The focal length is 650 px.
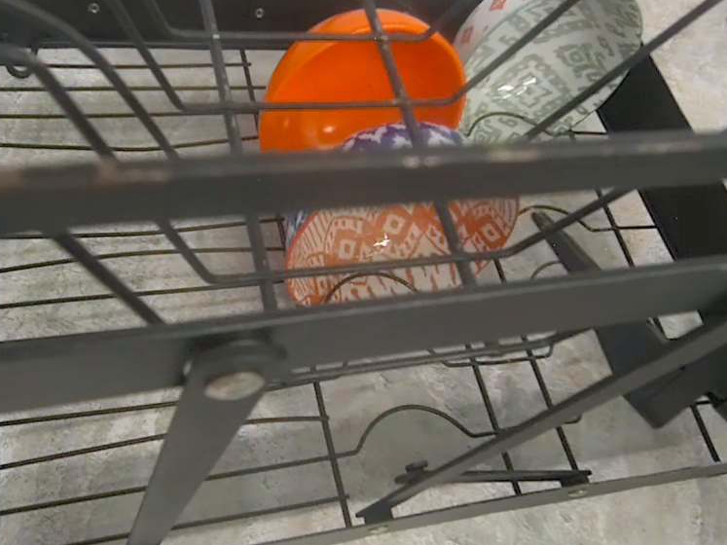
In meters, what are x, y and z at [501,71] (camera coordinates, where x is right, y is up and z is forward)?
(0.088, 0.127, 0.462)

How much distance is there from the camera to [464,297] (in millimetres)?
92

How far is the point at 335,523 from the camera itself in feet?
1.051

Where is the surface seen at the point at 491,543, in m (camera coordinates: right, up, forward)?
(0.061, -0.129, 0.347)

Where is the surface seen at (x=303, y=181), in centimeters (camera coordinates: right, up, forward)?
(-0.6, 0.8, 6.0)

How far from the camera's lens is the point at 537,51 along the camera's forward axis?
0.459m

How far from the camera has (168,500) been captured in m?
0.145

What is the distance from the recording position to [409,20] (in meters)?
0.323

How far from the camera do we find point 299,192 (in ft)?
0.201

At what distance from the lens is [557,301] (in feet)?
0.335

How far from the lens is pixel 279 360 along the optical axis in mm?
85

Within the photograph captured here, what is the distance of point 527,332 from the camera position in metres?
0.108
